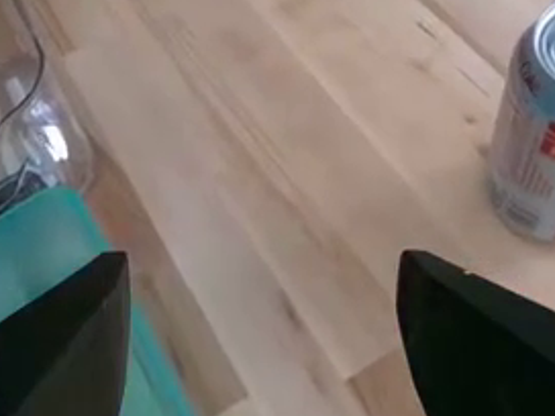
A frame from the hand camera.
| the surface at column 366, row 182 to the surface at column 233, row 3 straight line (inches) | 7 |
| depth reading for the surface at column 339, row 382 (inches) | 13 |
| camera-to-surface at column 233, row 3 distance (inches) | 18 |
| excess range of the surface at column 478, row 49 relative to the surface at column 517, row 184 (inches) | 4 |
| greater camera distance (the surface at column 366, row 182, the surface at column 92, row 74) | surface at column 92, row 74 |
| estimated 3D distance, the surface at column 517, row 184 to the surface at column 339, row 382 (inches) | 5 |
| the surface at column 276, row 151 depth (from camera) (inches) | 16 |
